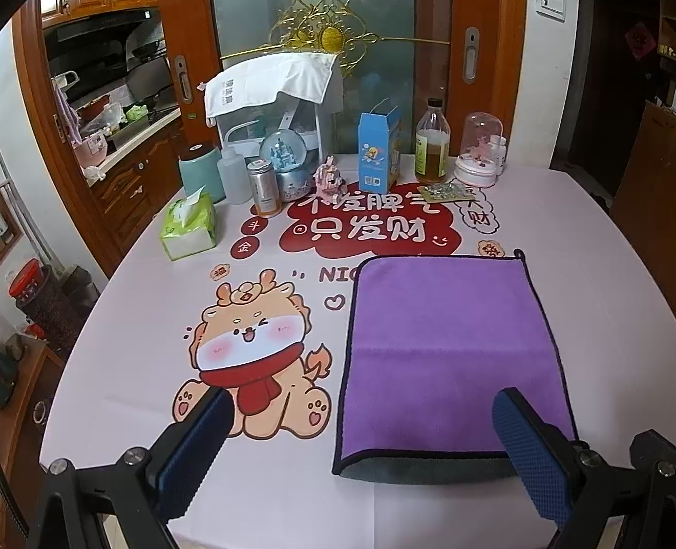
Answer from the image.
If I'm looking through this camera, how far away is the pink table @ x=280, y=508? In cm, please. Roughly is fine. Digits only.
26

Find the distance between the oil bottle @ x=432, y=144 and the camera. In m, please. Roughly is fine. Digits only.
0.61

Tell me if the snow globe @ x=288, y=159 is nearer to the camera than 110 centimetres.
Yes

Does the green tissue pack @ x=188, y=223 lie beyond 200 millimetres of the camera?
Yes

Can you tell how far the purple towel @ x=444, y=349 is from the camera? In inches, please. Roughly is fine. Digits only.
15

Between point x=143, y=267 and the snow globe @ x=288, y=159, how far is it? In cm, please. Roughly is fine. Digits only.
37

